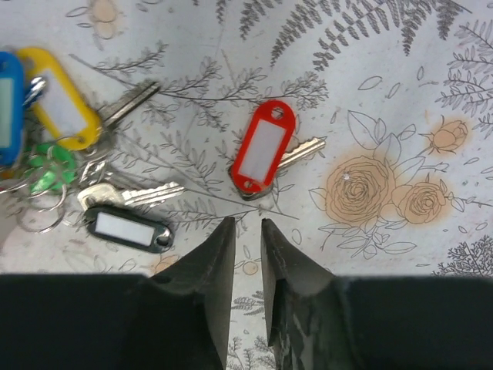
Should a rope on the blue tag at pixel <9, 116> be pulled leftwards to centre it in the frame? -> no
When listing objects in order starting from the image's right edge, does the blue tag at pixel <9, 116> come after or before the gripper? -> after
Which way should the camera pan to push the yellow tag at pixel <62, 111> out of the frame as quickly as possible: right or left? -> right
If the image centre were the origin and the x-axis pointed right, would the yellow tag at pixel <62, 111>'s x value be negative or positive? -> negative
